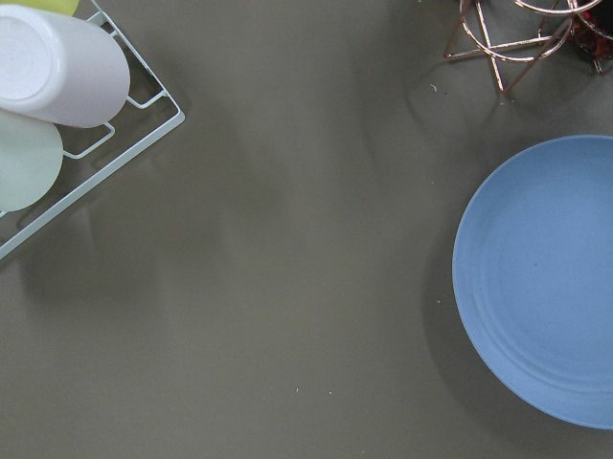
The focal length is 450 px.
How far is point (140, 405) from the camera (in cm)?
37.0
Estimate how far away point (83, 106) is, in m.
0.287
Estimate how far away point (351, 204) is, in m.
0.387
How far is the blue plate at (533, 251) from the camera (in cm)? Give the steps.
Physical span ≈ 20.4 cm
Edges: (533, 146), (533, 404)
Span in pixels = 404 − 146 = 258 px
Distance from the camera = focal length × physical span ÷ span in pixels = 450 × 20.4 ÷ 258 = 35.6 cm
